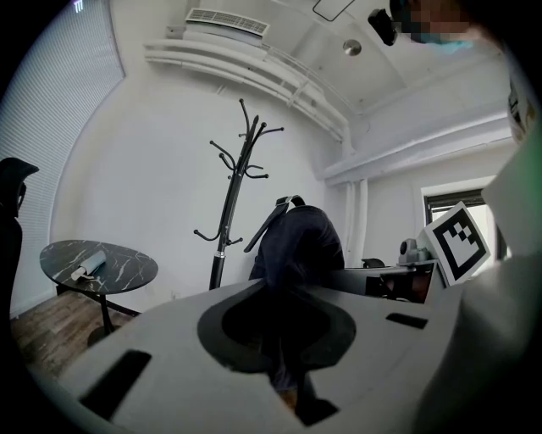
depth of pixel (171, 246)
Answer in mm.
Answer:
927 mm
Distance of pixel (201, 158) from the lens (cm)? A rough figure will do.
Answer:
109 cm
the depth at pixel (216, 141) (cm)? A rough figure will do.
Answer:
115 cm
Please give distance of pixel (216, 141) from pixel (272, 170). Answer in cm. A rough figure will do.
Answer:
68 cm
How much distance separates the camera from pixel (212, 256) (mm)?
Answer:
1078 mm
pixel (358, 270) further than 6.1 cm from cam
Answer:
Yes
